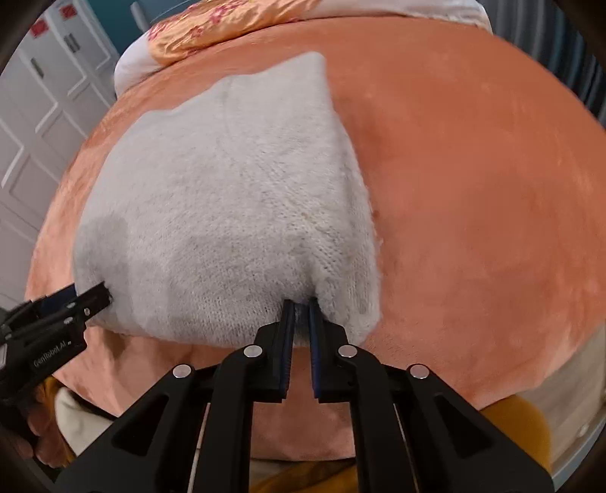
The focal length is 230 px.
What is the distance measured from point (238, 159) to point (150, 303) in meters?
0.089

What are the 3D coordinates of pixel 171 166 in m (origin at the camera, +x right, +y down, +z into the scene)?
(-0.080, -0.049, 0.120)

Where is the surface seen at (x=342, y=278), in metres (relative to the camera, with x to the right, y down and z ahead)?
(0.018, 0.014, 0.101)

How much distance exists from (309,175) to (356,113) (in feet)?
0.460

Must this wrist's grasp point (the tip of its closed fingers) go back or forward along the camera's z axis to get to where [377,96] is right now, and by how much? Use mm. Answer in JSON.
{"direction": "forward", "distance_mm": 74}

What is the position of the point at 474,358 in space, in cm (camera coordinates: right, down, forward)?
(9.7, 6.3, 9.3)

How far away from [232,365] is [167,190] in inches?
3.98

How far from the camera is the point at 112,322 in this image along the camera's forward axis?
11.3 cm

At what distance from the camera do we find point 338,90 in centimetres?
22.1

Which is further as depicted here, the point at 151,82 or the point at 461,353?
the point at 151,82

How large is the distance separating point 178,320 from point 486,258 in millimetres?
181

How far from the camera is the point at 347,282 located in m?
0.103

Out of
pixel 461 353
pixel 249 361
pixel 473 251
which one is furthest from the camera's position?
pixel 473 251

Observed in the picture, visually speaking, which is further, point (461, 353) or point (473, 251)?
point (473, 251)

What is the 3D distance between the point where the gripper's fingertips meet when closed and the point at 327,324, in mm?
40

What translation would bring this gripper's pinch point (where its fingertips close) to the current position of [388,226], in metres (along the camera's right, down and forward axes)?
(0.052, -0.049, 0.009)

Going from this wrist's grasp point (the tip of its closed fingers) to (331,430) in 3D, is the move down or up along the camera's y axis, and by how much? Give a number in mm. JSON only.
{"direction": "down", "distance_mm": 62}

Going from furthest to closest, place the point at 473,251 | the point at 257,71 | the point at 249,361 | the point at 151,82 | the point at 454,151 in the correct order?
1. the point at 151,82
2. the point at 257,71
3. the point at 454,151
4. the point at 473,251
5. the point at 249,361

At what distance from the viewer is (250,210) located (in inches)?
4.04

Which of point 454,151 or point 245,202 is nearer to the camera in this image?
point 245,202

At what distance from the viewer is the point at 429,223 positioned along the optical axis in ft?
0.437

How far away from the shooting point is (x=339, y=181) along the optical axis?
102mm

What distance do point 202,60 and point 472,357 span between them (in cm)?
81.5

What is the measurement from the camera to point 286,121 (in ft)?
0.386

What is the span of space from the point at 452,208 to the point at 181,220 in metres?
0.166

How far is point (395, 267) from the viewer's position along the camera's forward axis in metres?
0.127

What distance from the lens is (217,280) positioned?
100 mm
